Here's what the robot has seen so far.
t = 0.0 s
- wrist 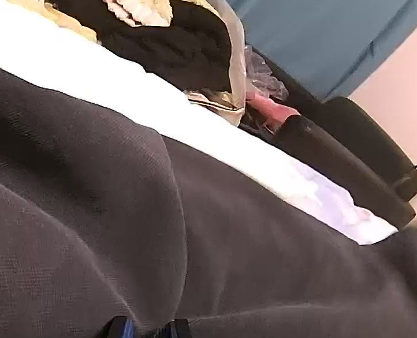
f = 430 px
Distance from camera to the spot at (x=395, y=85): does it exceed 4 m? no
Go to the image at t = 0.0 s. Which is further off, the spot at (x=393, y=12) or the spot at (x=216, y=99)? The farther one is the spot at (x=393, y=12).
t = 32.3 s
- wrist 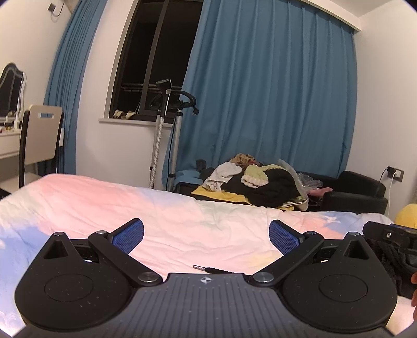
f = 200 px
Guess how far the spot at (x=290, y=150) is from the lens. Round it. 1.6 m or so.
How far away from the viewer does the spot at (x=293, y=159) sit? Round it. That's 1.6 m.
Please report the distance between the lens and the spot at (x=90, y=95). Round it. Looks like 1.5 m.
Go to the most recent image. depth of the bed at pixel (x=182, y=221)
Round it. Roughly 0.5 m from the viewpoint.
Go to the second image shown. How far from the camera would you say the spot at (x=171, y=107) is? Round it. Close to 1.2 m.
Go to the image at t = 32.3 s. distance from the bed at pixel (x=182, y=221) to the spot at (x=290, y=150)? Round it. Close to 1.4 m.
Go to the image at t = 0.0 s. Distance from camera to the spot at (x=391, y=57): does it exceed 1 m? yes
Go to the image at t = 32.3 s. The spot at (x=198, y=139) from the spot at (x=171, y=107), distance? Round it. roughly 0.4 m
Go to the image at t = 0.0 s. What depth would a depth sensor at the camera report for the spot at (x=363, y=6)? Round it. Close to 1.7 m.
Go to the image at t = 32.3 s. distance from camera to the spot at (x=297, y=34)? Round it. I'd say 1.3 m.
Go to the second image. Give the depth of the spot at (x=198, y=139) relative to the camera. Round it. Approximately 1.6 m.
